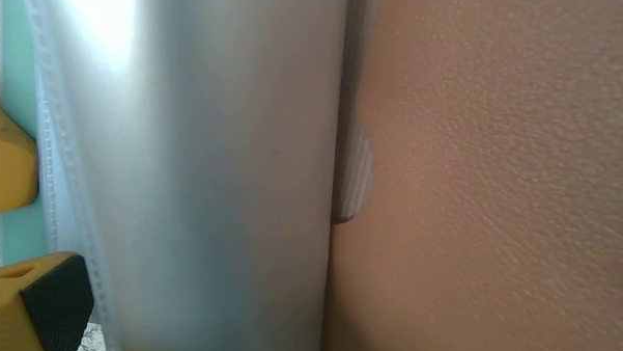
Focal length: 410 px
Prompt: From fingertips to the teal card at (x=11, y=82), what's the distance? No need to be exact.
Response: 8 centimeters

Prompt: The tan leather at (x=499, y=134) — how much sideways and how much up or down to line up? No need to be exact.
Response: right: 3 centimeters, up: 4 centimeters

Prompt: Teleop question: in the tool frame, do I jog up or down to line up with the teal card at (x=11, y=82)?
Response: up

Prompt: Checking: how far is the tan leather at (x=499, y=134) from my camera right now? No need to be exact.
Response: 6 centimeters

